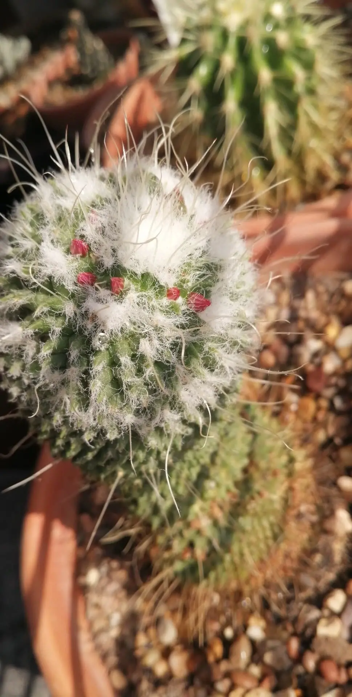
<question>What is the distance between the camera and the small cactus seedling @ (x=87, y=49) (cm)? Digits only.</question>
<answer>33.8</answer>
